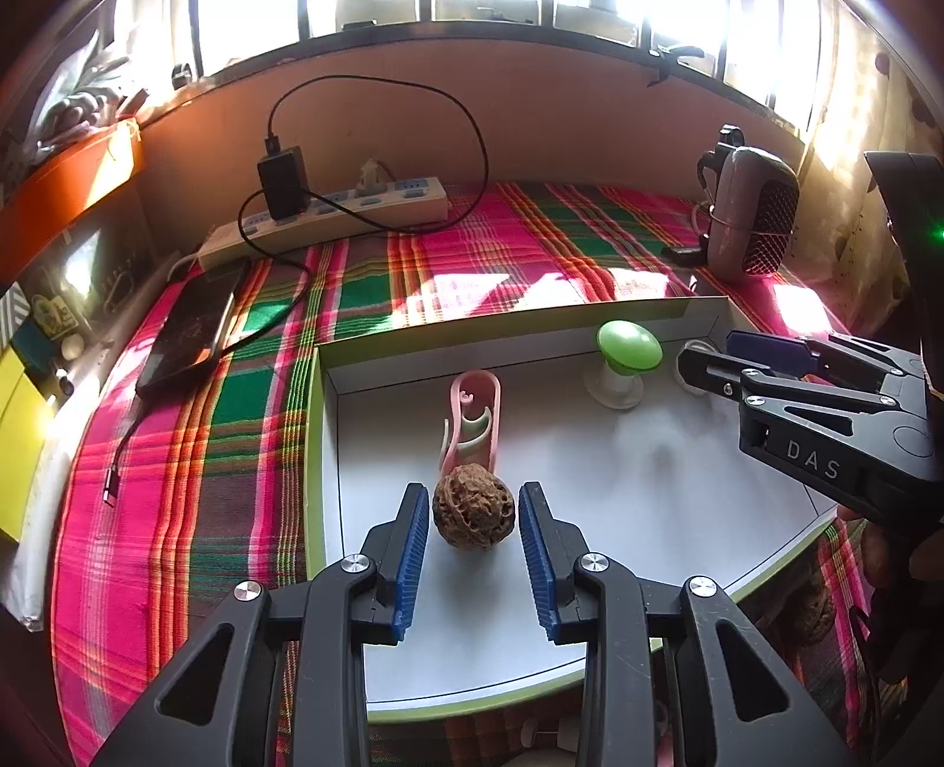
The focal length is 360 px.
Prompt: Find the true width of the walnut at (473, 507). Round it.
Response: 3 centimetres.

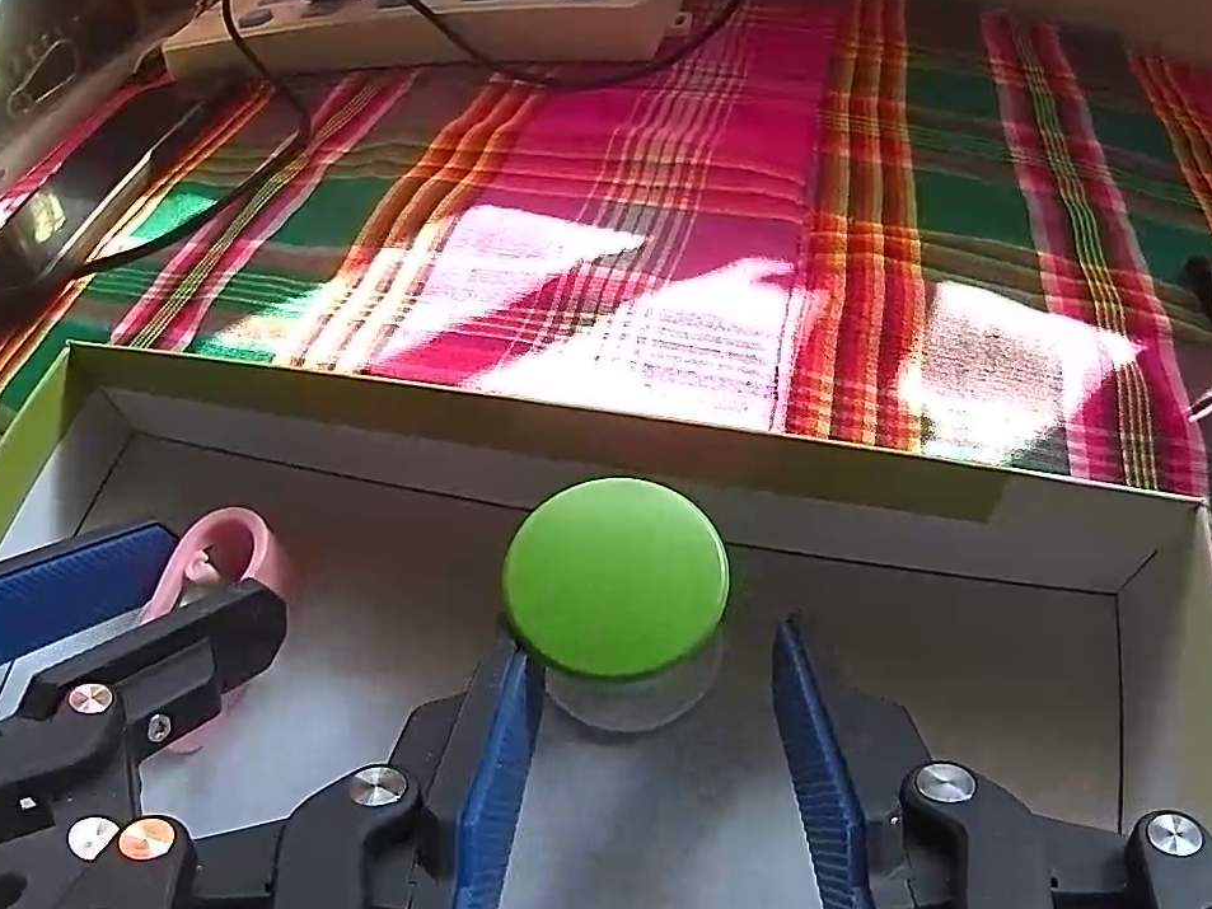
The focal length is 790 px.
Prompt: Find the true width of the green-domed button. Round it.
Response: 3 centimetres.

